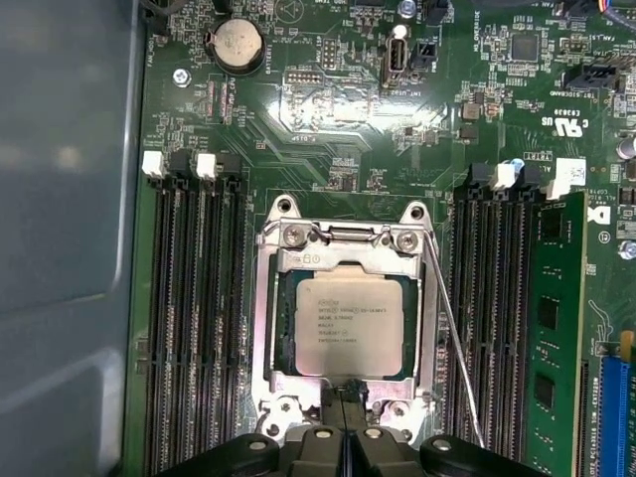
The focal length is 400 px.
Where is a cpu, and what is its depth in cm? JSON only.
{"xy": [348, 324], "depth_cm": 15.9}
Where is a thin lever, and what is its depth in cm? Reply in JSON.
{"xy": [454, 337], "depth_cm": 16.6}
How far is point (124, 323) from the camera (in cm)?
16.4
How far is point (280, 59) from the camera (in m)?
0.17
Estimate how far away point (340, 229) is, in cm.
16.2
